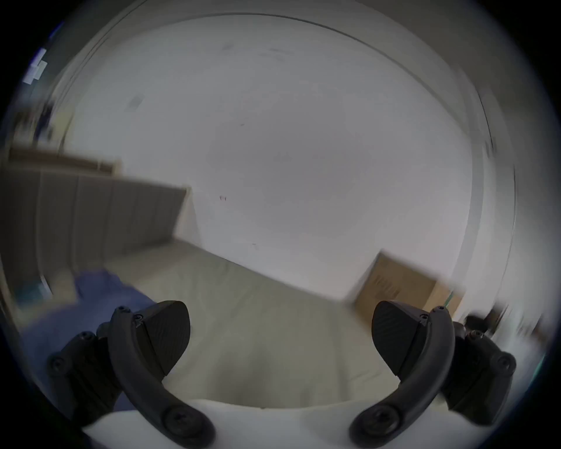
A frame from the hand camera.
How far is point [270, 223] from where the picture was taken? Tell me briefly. Roughly 110.6 cm from the viewpoint.
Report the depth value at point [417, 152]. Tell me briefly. I'd say 109.8 cm.
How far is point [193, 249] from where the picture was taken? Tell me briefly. 98.7 cm.
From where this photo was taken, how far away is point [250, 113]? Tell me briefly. It's 101.8 cm away.
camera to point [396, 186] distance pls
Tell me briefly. Its depth is about 112.9 cm.
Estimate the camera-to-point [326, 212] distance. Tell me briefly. It's about 112.2 cm away.
